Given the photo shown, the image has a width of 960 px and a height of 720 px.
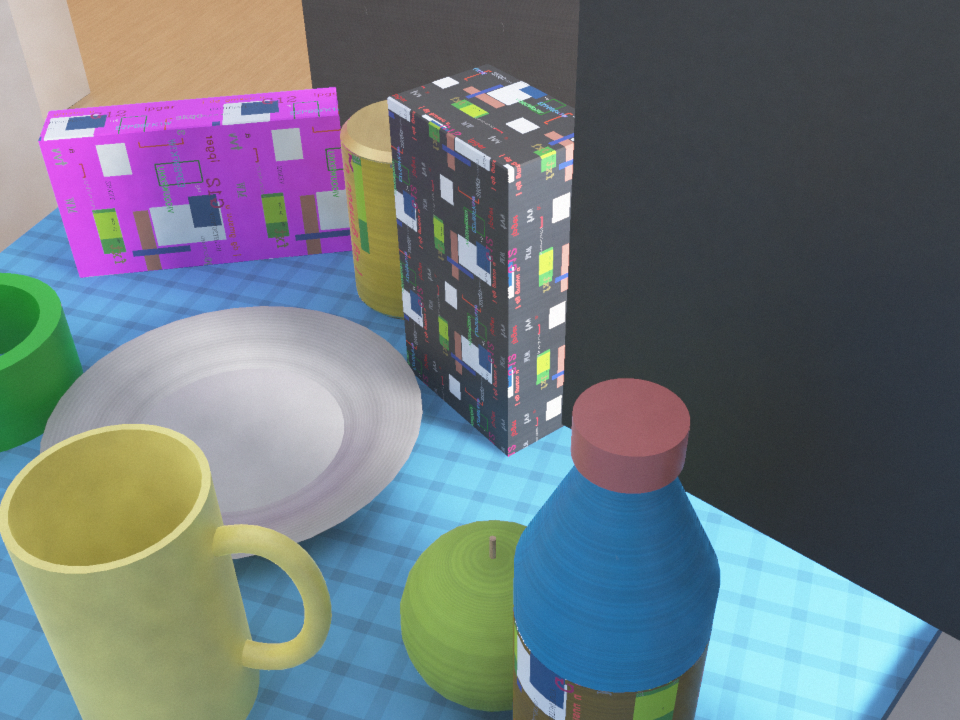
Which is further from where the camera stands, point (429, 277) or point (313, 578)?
point (429, 277)

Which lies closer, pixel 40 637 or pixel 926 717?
pixel 926 717

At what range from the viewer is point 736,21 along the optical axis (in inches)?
11.56

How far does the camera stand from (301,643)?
401 millimetres

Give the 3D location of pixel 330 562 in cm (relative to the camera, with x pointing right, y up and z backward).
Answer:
(-6.8, -9.2, -48.4)

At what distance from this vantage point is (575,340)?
404mm

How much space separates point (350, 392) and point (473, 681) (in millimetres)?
214

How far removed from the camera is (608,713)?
30.5cm

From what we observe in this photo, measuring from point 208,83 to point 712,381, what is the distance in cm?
214.9

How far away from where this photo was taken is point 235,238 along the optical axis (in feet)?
2.184

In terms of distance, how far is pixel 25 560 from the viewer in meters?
0.339

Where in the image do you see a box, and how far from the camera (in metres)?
[199, 180], 0.637 metres

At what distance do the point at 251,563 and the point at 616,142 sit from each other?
262 mm

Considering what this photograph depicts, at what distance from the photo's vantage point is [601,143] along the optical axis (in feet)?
1.140

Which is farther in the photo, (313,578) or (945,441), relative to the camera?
(313,578)

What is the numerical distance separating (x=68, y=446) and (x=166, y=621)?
74 millimetres

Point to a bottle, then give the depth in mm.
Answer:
(615, 570), 280 mm

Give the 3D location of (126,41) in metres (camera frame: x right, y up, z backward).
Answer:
(-0.833, 0.751, -2.505)

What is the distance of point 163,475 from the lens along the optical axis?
1.312 ft
